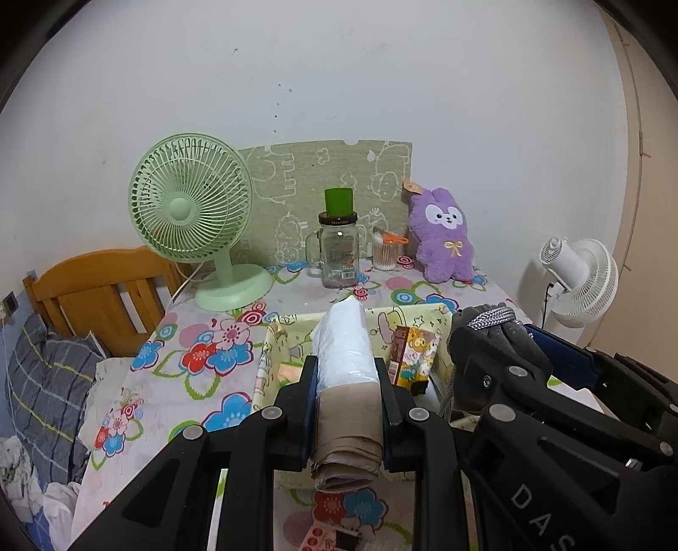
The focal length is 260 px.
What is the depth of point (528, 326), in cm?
11.5
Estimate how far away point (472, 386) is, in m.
0.092
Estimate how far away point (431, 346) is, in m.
0.264
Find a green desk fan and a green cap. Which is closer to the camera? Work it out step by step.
Green desk fan: pixel (191, 186), depth ≈ 29.8 cm
Green cap: pixel (337, 198), depth ≈ 43.0 cm
Compare the depths: 29.8 < 43.0
Answer: green desk fan
